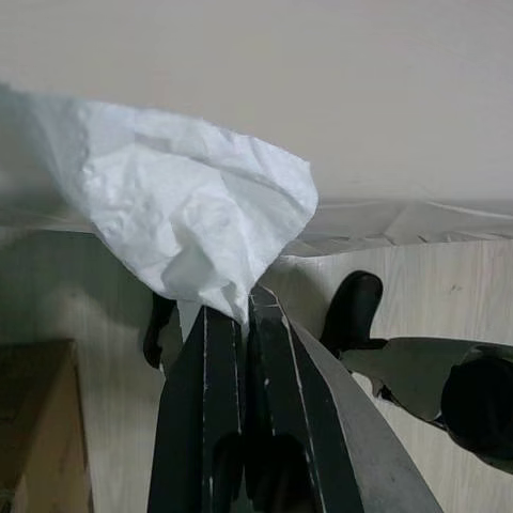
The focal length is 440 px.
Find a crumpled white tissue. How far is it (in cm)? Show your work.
Position in the image: (172, 207)
Edge pixels: (111, 250), (158, 111)
Size in pixels = √((158 − 111)² + (250 − 111)²) = 147 px
Actual size ≈ 2.8 cm
Depth = focal length × actual size / size in pixels = 440 × 2.8 / 147 = 8.4 cm
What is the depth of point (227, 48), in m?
0.24
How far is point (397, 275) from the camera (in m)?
0.69
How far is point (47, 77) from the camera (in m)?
0.24
